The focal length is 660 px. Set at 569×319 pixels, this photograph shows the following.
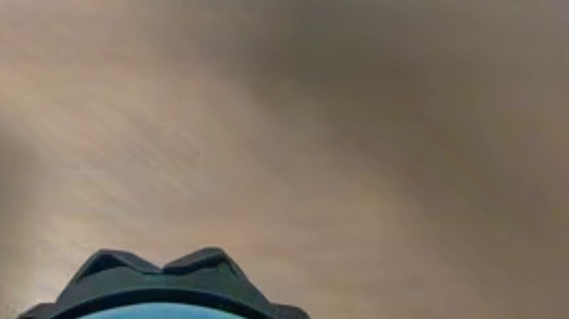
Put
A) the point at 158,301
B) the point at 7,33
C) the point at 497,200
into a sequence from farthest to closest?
1. the point at 497,200
2. the point at 7,33
3. the point at 158,301

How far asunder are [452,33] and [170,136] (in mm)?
119

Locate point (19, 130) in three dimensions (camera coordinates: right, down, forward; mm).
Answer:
(-102, -12, 240)

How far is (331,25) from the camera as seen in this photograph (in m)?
0.268

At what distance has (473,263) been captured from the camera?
0.265 meters

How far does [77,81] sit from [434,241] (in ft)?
0.493

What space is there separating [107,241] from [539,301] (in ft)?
0.542

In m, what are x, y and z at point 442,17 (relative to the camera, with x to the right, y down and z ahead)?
(0.060, -0.056, 0.276)

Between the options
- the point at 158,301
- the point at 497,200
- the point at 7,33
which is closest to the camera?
the point at 158,301

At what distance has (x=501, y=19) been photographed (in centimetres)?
28.0

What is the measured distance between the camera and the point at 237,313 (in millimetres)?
84

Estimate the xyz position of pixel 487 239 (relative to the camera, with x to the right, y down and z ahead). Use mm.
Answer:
(75, 31, 267)

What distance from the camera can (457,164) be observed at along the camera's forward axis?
10.60 inches

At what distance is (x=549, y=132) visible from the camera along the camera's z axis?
0.277 metres

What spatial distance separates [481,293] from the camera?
0.264 metres

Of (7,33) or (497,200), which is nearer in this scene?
(7,33)

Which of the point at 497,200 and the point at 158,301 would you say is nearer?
the point at 158,301

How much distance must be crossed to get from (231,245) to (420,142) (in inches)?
3.30

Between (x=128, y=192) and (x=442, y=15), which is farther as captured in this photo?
(x=442, y=15)

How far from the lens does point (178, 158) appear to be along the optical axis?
0.250 m

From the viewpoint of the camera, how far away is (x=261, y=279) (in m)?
0.250

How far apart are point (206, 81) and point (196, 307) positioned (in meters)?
0.182

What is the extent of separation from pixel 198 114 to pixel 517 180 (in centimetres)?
12.5
